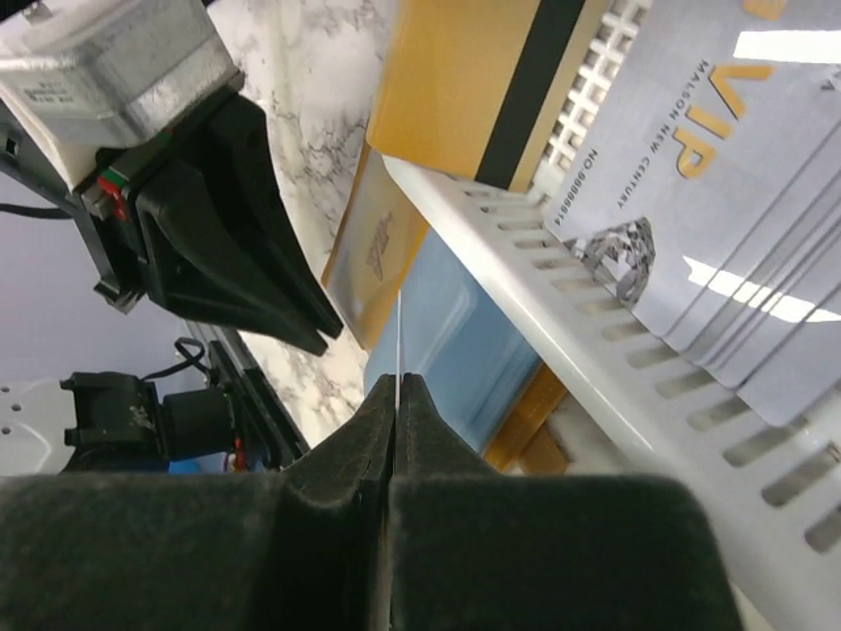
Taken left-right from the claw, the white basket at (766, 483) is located 7.8 cm to the right.
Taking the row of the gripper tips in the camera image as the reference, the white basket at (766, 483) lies below it.
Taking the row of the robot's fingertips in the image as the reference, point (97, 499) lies below it.
